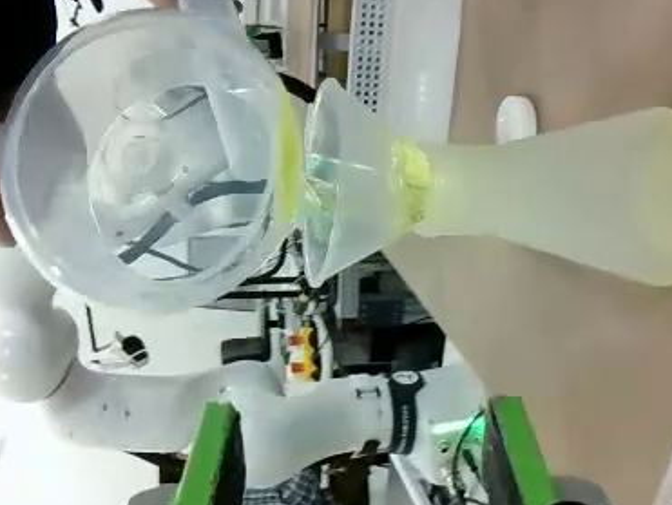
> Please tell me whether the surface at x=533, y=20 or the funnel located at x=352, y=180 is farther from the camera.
The surface at x=533, y=20.
